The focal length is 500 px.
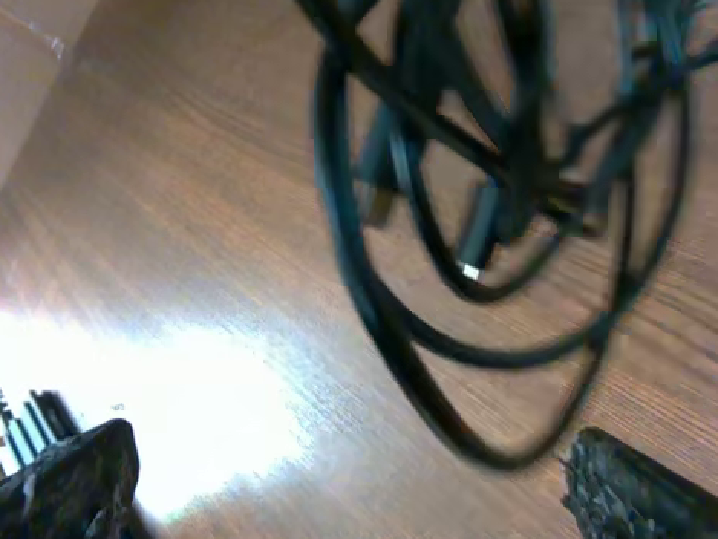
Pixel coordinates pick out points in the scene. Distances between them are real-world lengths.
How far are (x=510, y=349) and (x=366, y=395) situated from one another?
0.10m

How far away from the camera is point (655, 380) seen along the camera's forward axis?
9.30 inches

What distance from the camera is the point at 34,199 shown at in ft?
2.12

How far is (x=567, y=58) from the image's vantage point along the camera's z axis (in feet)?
0.99

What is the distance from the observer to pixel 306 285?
365 mm

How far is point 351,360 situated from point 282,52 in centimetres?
28.9

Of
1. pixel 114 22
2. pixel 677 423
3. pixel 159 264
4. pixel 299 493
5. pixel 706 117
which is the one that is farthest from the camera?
pixel 114 22

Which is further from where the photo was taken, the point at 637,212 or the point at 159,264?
the point at 159,264

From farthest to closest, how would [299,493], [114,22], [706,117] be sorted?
[114,22] → [299,493] → [706,117]

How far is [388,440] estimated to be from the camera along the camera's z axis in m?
0.30

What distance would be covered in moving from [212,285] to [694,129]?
35.1 cm

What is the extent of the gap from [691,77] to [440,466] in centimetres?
25.1

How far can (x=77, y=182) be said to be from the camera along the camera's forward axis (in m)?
0.59

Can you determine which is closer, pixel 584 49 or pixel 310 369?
pixel 584 49

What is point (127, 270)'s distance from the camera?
492mm

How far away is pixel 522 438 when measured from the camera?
0.26 metres

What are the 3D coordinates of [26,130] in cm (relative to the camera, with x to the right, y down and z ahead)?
(-47.6, -19.8, 70.4)

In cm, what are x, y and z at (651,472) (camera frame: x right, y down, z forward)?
(4.4, 3.0, 7.3)

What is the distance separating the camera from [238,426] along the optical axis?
367 millimetres

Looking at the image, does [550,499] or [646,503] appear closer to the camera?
[646,503]

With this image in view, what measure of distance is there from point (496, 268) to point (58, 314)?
19.00 inches

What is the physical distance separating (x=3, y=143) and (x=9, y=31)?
5.86 inches

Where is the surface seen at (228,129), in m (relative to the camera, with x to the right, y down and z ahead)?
(-0.121, -0.130, 0.462)
